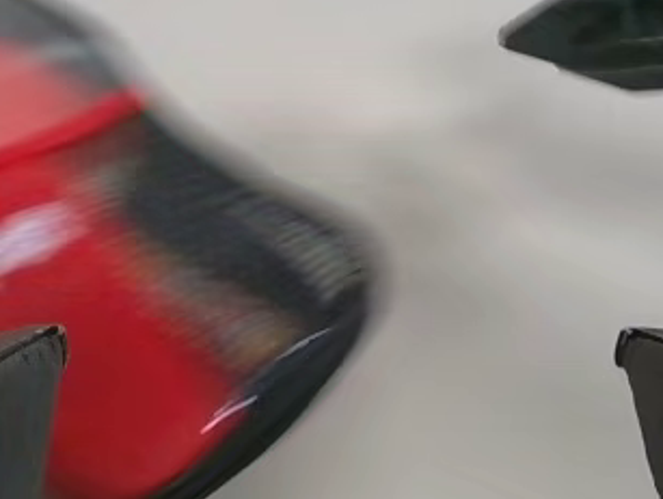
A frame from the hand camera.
> I need to know which is nearer the camera, the spot at pixel (264, 450) or the spot at pixel (31, 392).
the spot at pixel (31, 392)
> camera to the spot at pixel (1, 353) distance pls
Close to 8.4 centimeters.
> As seen in the photo, which lies farther from the camera: the spot at pixel (331, 361) or the spot at pixel (182, 465)?
The spot at pixel (331, 361) is farther.
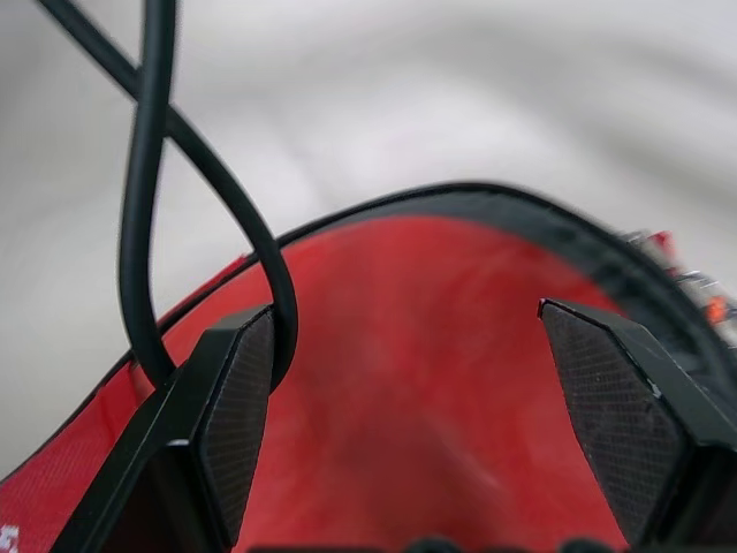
> camera to the spot at pixel (207, 462) distance pls
Close to 6.2 centimeters.
